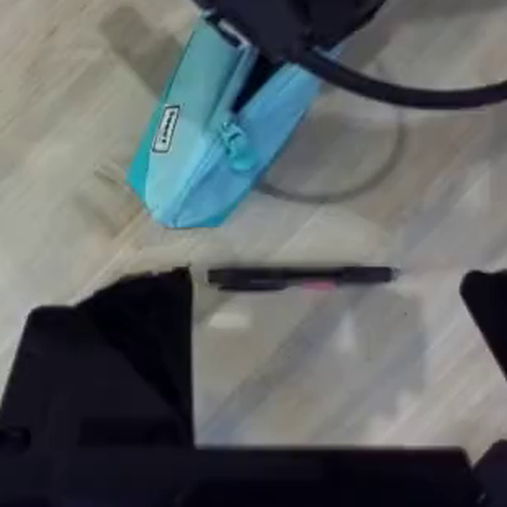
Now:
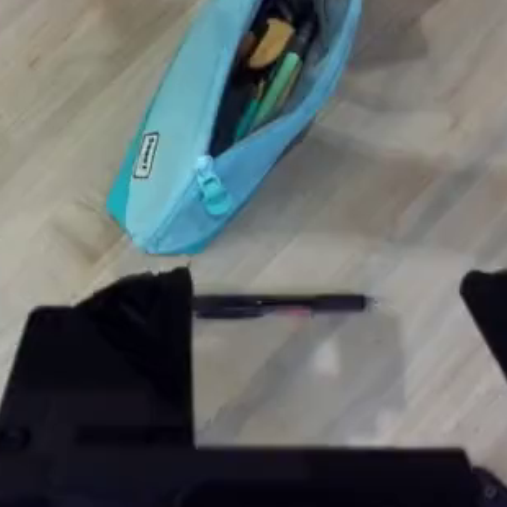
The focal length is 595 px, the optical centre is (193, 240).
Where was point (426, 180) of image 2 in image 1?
[456, 148]
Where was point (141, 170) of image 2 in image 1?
[160, 144]
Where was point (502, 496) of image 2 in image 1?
out of view
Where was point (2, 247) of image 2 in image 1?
[25, 220]
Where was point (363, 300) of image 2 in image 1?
[389, 271]
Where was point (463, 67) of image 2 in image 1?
[498, 29]
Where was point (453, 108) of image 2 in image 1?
[486, 72]
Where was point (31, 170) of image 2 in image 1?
[53, 143]
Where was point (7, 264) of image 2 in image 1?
[30, 237]
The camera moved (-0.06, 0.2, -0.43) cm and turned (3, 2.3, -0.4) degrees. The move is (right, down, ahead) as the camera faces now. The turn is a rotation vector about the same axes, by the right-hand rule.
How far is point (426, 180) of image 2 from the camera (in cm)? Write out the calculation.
Match in image 1: (456, 148)
Lens distortion: small
With the camera's turn undone = (456, 148) rotated by (-3, -2.3, 0.4) degrees = (427, 183)
Shift in y = 183 − 180 = 3 px, too small to triangulate
Estimated depth ≈ 44.4 cm
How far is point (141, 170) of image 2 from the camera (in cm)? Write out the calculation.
Match in image 1: (160, 144)
Lens distortion: small
With the camera's turn undone = (160, 144) rotated by (-3, -2.3, 0.4) degrees = (137, 175)
Shift in y = 175 − 170 = 5 px, too small to triangulate
Estimated depth ≈ 39.9 cm
